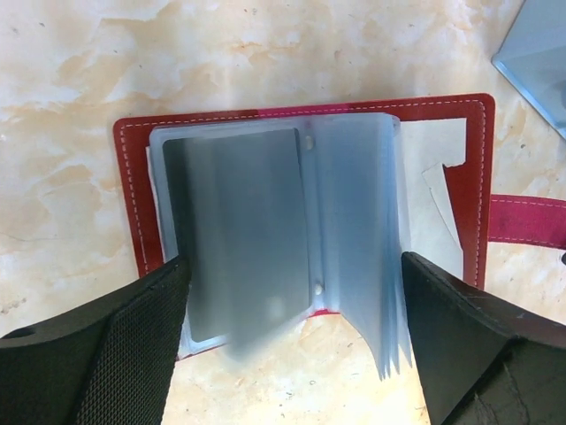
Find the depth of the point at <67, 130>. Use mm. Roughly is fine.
141 mm
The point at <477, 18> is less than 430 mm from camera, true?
yep
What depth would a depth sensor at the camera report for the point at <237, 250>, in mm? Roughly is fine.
159 mm
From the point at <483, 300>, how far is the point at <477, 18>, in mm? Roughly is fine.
177 mm
